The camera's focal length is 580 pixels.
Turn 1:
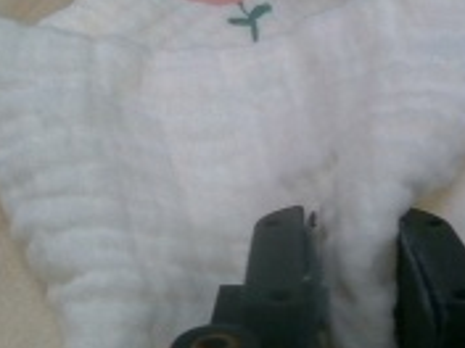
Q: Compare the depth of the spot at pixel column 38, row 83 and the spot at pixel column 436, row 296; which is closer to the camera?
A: spot at pixel column 436, row 296
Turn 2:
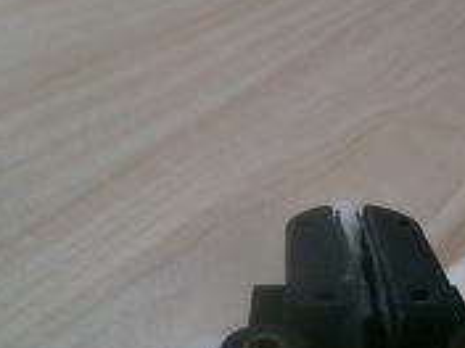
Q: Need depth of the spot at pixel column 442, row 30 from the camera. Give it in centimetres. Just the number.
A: 20.2
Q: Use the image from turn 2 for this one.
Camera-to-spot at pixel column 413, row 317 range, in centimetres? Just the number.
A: 7.2
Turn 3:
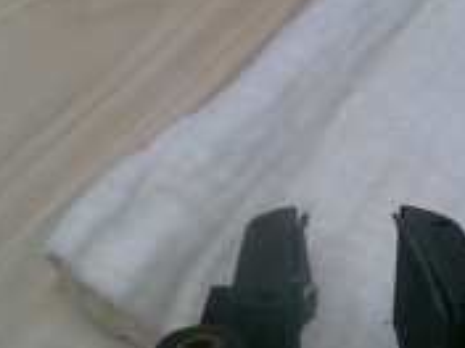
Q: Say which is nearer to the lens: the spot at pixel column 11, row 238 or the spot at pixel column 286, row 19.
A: spot at pixel column 11, row 238
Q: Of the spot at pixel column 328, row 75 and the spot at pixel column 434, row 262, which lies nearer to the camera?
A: spot at pixel column 434, row 262
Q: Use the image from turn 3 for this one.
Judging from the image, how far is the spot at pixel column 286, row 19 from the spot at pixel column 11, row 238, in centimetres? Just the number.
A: 11.2
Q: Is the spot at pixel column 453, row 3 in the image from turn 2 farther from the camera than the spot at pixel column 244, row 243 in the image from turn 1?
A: Yes.
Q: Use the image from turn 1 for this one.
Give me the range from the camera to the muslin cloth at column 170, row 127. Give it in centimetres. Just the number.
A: 12.3
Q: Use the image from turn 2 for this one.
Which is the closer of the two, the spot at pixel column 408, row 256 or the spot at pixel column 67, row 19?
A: spot at pixel column 408, row 256
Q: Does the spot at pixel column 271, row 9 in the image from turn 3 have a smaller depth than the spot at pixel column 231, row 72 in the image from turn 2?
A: No.
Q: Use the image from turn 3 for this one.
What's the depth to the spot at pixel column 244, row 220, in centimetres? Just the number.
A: 13.9
